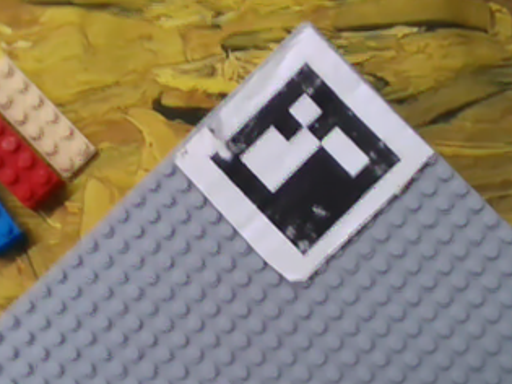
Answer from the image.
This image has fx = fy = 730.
If this photo were rotated 180 degrees, which side would the grey baseplate be on, left or right? Format: JSON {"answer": "left"}
Drag the grey baseplate horizontally toward the nearest side edge of the frame. Which of its sides is at the front, left or right? Format: JSON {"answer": "right"}
